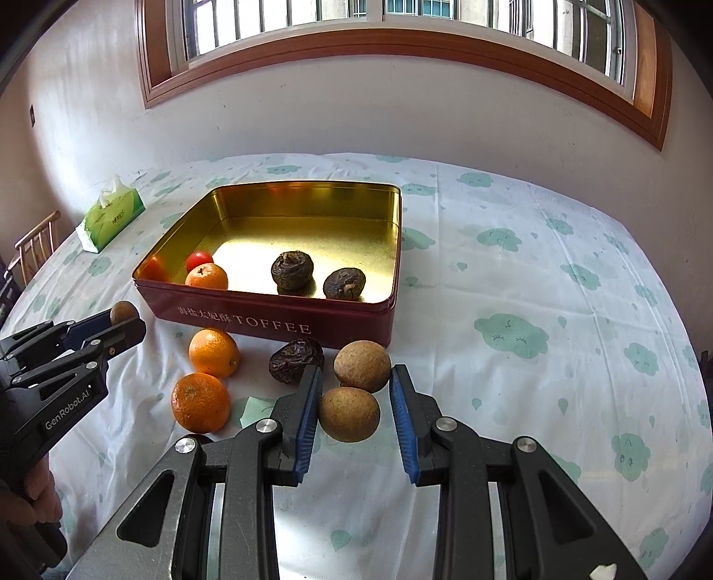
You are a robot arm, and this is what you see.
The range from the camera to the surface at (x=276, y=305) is 175 mm.
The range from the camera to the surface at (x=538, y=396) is 166 mm.
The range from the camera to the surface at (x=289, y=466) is 65 mm.
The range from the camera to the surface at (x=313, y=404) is 95 mm.
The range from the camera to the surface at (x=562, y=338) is 198 mm.
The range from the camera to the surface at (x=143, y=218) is 379 mm.
